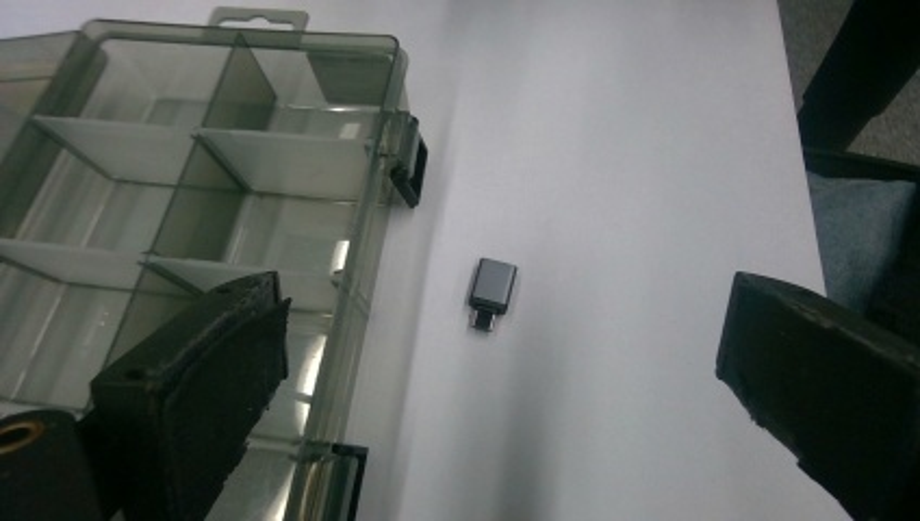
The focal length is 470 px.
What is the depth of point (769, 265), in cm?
18.2
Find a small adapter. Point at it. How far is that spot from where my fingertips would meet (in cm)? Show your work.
Where the fingertips would meet: at (500, 291), depth ≈ 11.4 cm
Small adapter: at (493, 281), depth ≈ 17.5 cm
Forward = object depth - fingertip depth = 17.5 - 11.4 = 6.1 cm
Right of the fingertips ≈ 0.3 cm
Down from the fingertips ≈ 0.0 cm
Straight-line distance = sqrt(forward^2 + right^2 + down^2) = sqrt(6.1^2 + 0.3^2 + 0.0^2) = 6.1 cm
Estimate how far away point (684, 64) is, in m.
0.220
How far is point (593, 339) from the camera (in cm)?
17.5
